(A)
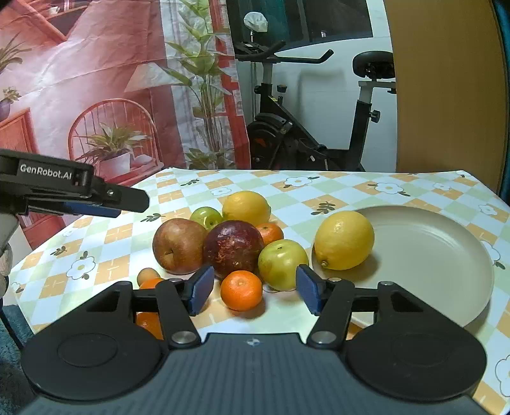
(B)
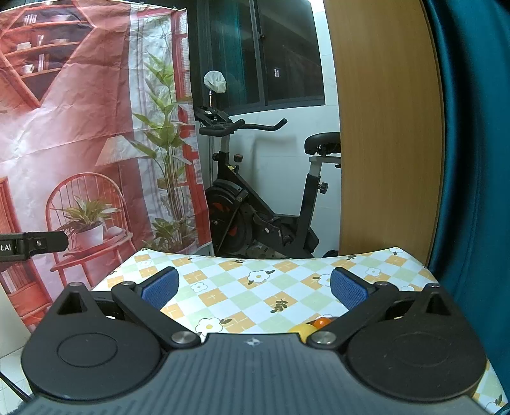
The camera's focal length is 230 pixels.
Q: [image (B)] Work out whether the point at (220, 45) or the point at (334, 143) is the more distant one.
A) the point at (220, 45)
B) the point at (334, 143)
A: A
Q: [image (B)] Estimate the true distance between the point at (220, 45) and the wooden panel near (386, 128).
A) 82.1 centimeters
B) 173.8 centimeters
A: B
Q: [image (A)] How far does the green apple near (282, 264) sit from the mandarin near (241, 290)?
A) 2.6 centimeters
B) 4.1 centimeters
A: B
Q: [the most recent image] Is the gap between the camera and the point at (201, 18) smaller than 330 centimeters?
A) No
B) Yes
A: B
